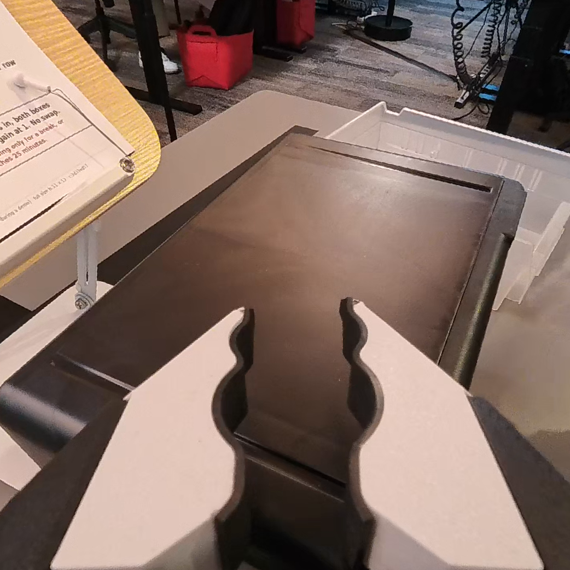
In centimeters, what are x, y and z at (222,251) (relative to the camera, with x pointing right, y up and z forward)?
(-3.1, 1.4, 22.5)

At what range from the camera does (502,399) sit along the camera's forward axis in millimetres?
407

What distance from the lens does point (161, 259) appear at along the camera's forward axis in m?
0.223

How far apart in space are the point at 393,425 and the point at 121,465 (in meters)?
0.051

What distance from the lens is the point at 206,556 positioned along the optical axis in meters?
0.064

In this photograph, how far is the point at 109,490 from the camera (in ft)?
0.228

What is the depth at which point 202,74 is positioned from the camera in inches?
113.04

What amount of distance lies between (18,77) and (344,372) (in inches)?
13.38

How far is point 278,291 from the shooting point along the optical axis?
203 millimetres

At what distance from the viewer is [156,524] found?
63 mm

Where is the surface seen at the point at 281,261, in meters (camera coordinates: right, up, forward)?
(-0.001, 0.009, 0.219)

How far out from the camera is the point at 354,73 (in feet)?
10.392

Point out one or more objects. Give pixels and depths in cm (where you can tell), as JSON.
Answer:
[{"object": "clear white bin", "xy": [473, 153]}, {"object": "black cabinet", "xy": [314, 239], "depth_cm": 23.3}, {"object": "wooden stand", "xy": [61, 62], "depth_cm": 39.1}]
